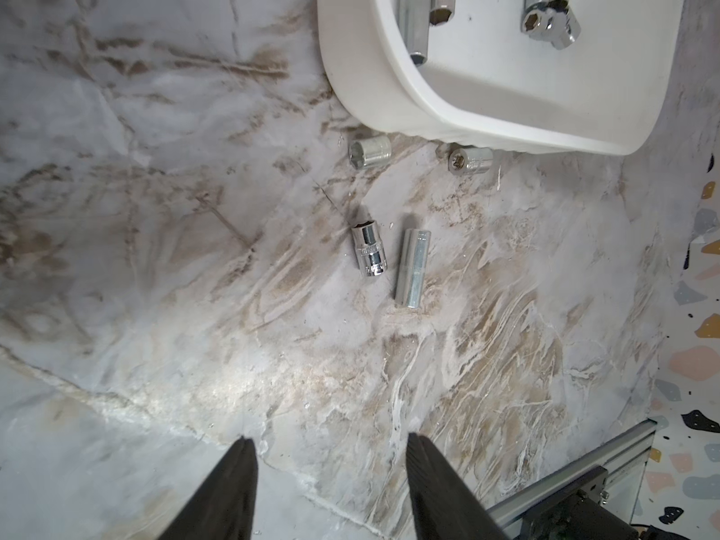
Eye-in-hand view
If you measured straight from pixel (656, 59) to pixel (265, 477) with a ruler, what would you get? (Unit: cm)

35.3

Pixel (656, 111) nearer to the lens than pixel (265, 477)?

No.

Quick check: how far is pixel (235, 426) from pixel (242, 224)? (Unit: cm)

10.4

